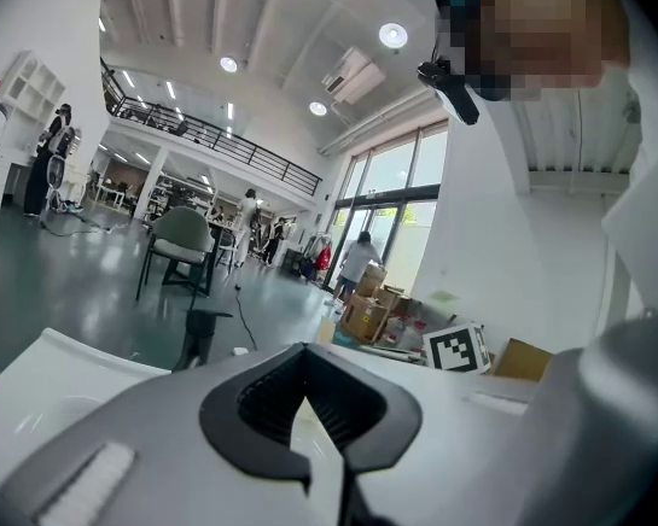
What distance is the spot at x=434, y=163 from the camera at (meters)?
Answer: approximately 3.25 metres
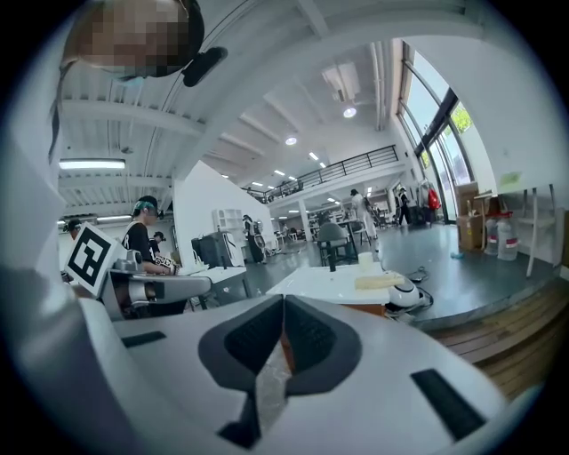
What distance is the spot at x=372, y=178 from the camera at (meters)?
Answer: approximately 5.29 metres
